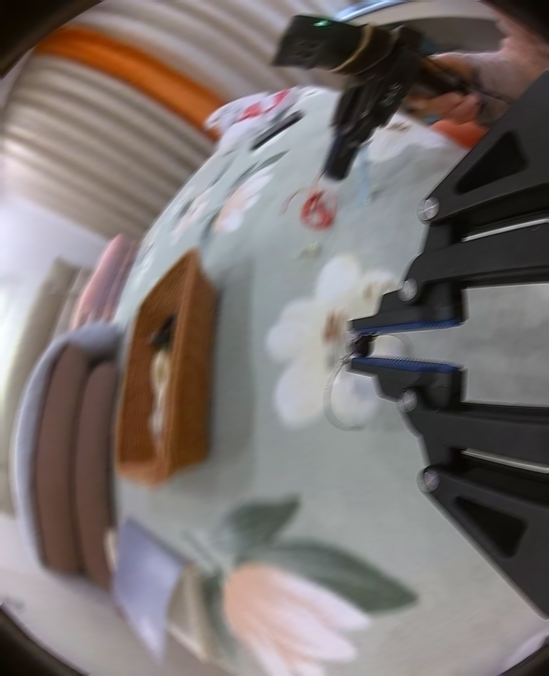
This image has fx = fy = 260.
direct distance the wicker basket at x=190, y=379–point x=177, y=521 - 186 mm
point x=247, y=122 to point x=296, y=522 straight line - 923 mm
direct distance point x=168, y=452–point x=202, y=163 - 1924 mm
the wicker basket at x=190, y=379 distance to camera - 248 mm
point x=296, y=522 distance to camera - 158 mm
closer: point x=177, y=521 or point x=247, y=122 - point x=177, y=521
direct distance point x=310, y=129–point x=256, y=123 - 314 mm
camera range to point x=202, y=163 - 1451 mm
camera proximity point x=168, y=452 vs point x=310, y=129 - point x=168, y=452
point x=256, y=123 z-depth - 563 mm
